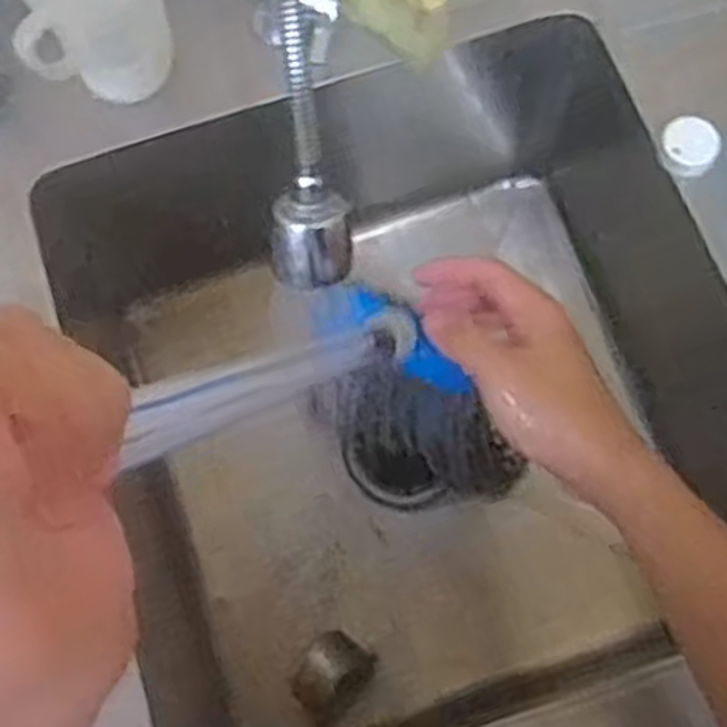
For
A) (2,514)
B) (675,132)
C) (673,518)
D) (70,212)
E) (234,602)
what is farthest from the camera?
(234,602)

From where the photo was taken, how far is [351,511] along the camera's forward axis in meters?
1.034

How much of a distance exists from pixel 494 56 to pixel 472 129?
0.092m

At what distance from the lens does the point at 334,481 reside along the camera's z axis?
1.027m

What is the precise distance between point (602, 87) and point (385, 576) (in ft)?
1.636

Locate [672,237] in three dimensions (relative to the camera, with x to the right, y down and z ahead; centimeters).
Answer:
(24.2, -10.1, 83.7)

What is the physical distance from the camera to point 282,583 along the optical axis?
0.990 m

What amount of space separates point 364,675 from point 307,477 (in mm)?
184

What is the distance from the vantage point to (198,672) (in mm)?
945

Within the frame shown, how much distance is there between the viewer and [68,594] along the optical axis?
22.4 cm

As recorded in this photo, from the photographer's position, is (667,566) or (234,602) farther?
(234,602)

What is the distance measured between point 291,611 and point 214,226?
35.4cm

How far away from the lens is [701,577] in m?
0.534

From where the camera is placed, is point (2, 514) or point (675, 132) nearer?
point (2, 514)

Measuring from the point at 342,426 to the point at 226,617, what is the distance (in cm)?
20.0

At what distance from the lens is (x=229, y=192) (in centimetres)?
89.4

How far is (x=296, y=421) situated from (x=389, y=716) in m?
0.279

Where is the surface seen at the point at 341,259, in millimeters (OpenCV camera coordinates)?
(-14, -64, 634)

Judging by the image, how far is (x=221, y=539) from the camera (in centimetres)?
96.8

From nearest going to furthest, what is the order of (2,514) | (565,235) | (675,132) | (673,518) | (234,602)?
(2,514), (673,518), (675,132), (234,602), (565,235)

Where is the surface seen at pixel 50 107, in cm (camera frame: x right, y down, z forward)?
(-24.3, -19.8, 79.4)

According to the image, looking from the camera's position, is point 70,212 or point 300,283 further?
point 70,212

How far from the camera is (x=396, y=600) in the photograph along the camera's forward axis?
1.045m
